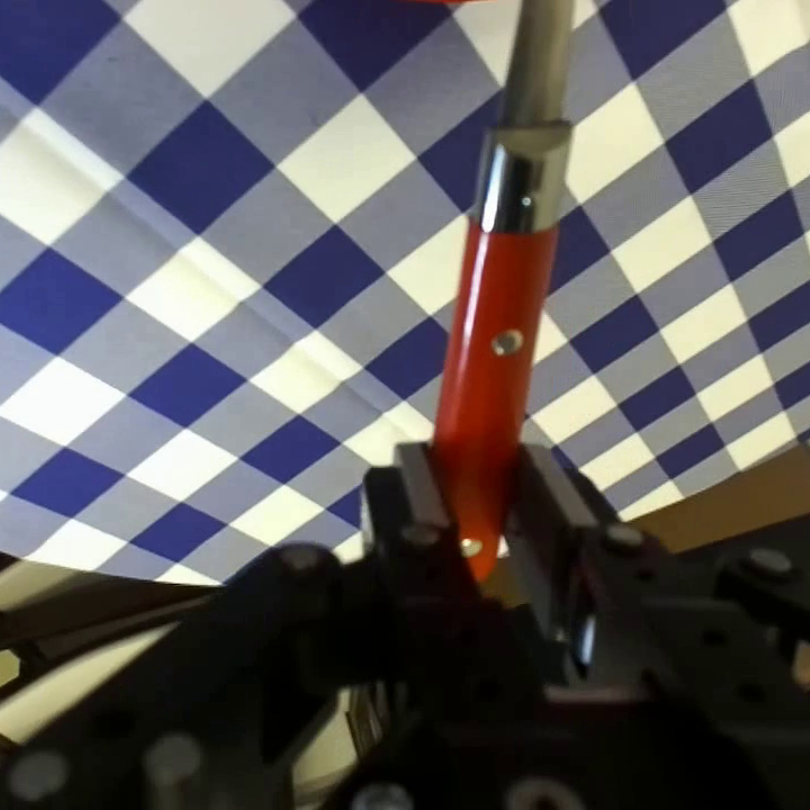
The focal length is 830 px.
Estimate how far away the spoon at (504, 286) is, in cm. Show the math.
Actual span ≈ 1.5 cm
Opposite edges: (459, 279), (547, 294)
Span in the image = √((547 − 459)² + (294 − 279)²) = 89 px
Depth = focal length × actual span ÷ span in the image = 830 × 1.5 ÷ 89 = 14.0 cm
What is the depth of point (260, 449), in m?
0.46
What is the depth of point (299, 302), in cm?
39.1
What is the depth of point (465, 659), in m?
0.09
